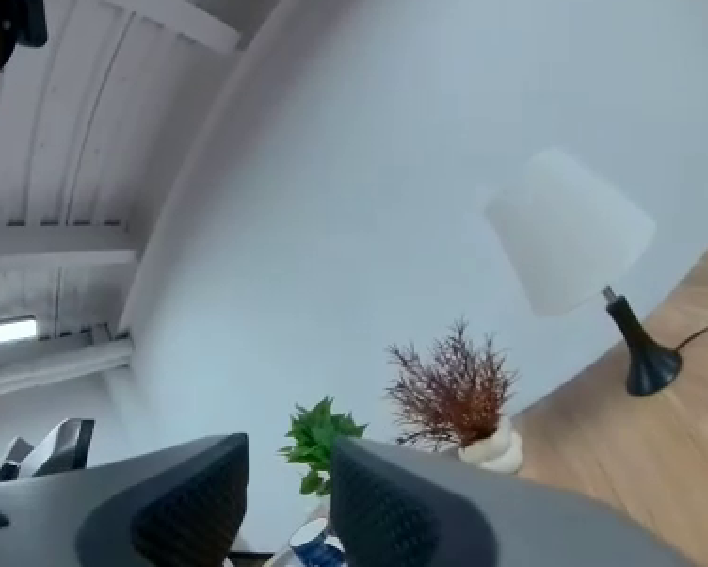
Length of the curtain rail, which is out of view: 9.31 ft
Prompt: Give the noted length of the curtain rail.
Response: The curtain rail is noted as 9.31 ft long.

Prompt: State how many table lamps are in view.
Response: There is one table lamp in view.

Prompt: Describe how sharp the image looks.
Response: Slightly soft and blurry.

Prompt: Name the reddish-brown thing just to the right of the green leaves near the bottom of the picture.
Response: It is a bushy, twig-like plant in a white pot.

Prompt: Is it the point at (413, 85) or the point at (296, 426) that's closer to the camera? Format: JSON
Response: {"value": "point at (296, 426)"}

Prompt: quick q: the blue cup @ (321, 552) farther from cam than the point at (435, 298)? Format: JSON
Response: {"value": false}

